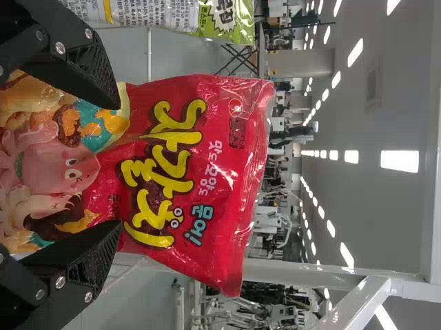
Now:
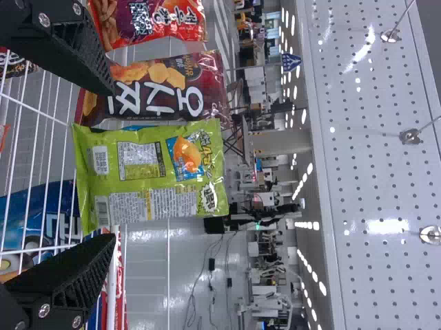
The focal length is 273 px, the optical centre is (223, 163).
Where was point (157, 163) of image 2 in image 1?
out of view
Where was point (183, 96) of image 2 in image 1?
out of view
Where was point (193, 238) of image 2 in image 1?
hidden
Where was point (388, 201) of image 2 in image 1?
out of view
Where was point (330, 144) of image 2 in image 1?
out of view
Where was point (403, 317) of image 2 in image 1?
out of view
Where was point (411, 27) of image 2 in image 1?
out of view
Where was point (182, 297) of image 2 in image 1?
hidden
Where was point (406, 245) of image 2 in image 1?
out of view
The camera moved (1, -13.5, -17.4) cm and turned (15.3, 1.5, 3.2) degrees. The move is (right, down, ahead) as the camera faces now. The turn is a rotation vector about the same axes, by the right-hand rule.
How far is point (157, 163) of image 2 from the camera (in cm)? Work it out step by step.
In image 1: out of view, so can't triangulate
Estimated depth: about 40.7 cm
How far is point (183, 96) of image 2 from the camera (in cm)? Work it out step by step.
In image 1: out of view, so can't triangulate
Estimated depth: about 43.9 cm
